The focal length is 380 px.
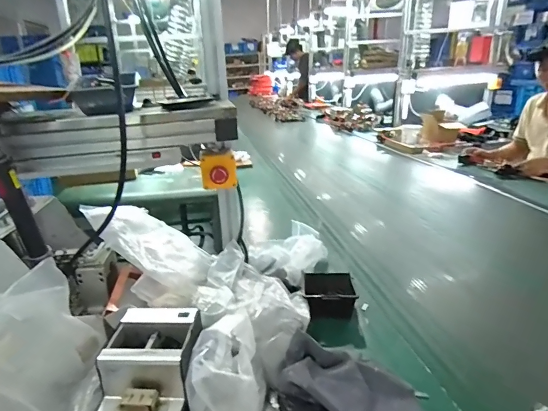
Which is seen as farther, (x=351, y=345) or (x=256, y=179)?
(x=256, y=179)

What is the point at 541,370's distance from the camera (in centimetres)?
183.1

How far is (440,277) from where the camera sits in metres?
2.00

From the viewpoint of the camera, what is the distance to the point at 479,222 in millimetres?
1951

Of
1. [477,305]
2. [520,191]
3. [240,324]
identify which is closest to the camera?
[240,324]

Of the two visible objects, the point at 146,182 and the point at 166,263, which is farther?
the point at 146,182

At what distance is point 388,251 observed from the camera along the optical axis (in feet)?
6.83

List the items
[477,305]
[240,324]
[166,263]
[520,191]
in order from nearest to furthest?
[240,324]
[166,263]
[520,191]
[477,305]

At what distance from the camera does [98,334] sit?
0.59 meters

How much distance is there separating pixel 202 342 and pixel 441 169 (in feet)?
5.97

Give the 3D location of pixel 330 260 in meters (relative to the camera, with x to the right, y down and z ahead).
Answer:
(0.158, 0.154, 1.084)

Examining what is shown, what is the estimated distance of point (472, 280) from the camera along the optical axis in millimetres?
1974

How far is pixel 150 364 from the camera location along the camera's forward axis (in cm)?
53.4

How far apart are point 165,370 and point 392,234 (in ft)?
5.63

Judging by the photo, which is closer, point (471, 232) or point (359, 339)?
point (359, 339)

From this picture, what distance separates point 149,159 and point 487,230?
1.81 m

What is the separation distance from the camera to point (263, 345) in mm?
648

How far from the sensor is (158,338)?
0.61m

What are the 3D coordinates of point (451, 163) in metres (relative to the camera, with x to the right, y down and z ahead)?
(0.962, -0.229, 2.145)

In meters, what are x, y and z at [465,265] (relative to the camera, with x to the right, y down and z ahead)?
(0.953, 0.299, 1.972)

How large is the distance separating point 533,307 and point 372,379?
1.62 metres

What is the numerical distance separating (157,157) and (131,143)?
0.166ft

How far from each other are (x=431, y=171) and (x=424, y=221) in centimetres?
29.0
